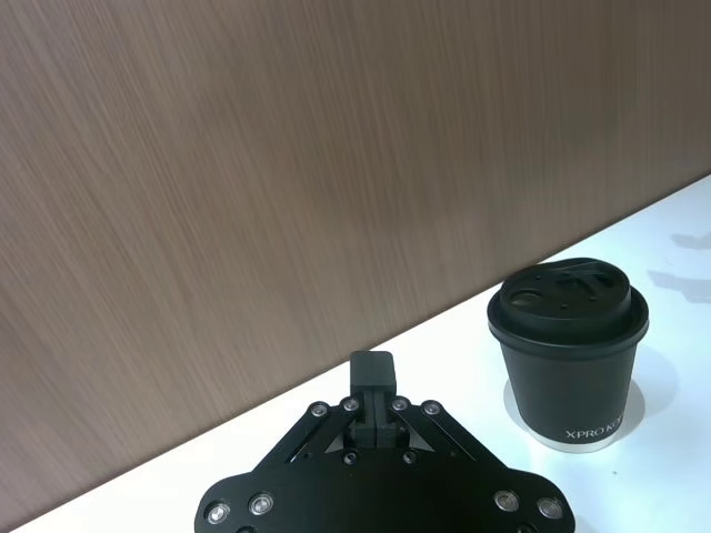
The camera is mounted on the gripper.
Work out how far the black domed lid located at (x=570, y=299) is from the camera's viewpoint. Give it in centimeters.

25 centimeters

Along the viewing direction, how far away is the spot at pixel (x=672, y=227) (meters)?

0.50 meters

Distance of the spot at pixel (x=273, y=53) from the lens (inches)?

13 inches

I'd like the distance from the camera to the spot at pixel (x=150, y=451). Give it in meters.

0.38 meters

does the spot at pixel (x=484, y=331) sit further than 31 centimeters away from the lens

yes

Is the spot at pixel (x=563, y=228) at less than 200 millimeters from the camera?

no

